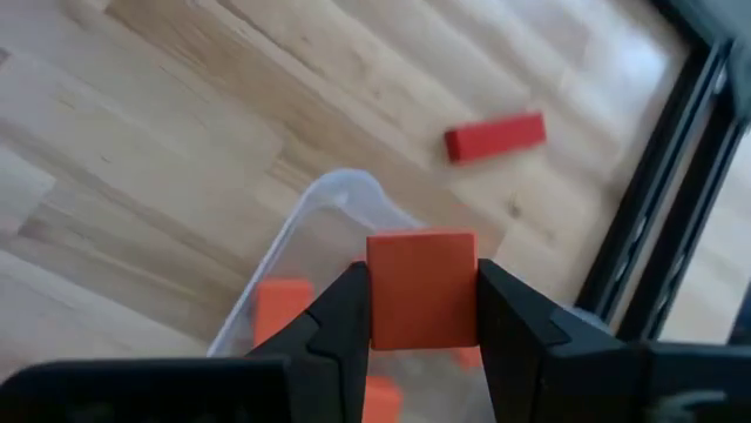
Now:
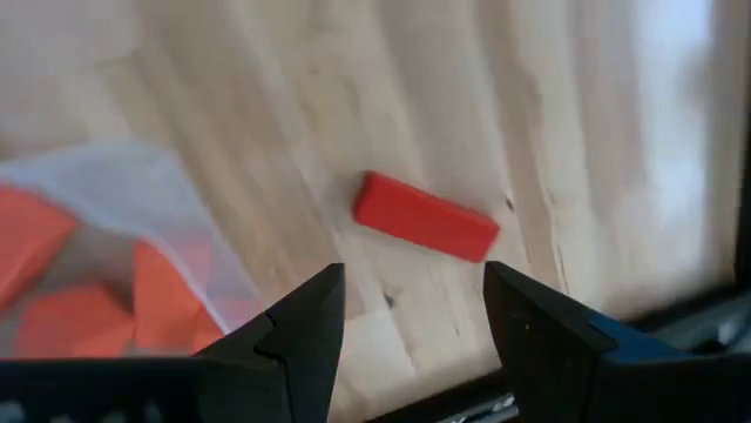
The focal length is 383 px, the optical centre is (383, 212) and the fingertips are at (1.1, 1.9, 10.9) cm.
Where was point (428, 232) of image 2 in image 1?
[506, 138]
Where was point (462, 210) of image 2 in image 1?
[514, 116]
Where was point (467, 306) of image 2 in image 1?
[561, 183]
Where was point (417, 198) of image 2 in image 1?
[486, 127]
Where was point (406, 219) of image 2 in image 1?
[489, 138]
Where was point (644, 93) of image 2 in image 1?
out of view
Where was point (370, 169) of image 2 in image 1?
[446, 130]
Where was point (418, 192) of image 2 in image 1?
[483, 124]
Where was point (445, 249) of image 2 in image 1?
[523, 143]
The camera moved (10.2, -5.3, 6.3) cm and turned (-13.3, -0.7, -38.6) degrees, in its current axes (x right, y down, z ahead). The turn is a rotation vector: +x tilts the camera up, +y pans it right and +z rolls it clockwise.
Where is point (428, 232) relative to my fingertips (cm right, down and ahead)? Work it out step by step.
Match in image 1: (506, 138)
Lens distortion: small
With the camera's turn undone = (506, 138) rotated by (13.3, 0.7, 38.6) degrees = (567, 149)
Disparity in x = 567 - 428 = 139 px
Pixels from centre = 567 - 383 = 184 px
Depth = (focal length * move right - pixels from centre * move ahead) / disparity = (383 * 10.2 - 184 * 6.3) / 139 = (3906.6 - 1159.2) / 139 = 2747.4 / 139 = 19.8 cm
Right of the camera = (x - centre x) * depth / focal length = (428 - 383) * 19.8 / 383 = 2.3 cm
Down from the camera = (y - centre y) * depth / focal length = (232 - 212) * 19.8 / 383 = 1.0 cm
Offset = (right, down, depth) - fingertips = (2.3, 1.0, 19.8) - (1.1, 1.9, 10.9) = (1.2, -0.9, 8.9) cm
Would the fingertips close on that exact spot? no
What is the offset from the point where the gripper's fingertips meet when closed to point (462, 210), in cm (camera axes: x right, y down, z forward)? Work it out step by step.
Match in image 1: (514, 116)
Lens distortion: small
With the camera's turn undone = (514, 116) rotated by (13.3, 0.7, 38.6) degrees = (590, 136)
Disparity in x = 590 - 462 = 128 px
Pixels from centre = 590 - 383 = 207 px
Depth = (focal length * move right - pixels from centre * move ahead) / disparity = (383 * 10.2 - 207 * 6.3) / 128 = (3906.6 - 1304.1) / 128 = 2602.5 / 128 = 20.3 cm
Right of the camera = (x - centre x) * depth / focal length = (462 - 383) * 20.3 / 383 = 4.2 cm
Down from the camera = (y - centre y) * depth / focal length = (210 - 212) * 20.3 / 383 = -0.1 cm
Offset = (right, down, depth) - fingertips = (4.2, -0.1, 20.3) - (1.1, 1.9, 10.9) = (3.1, -2.0, 9.4) cm
Would the fingertips close on that exact spot? no
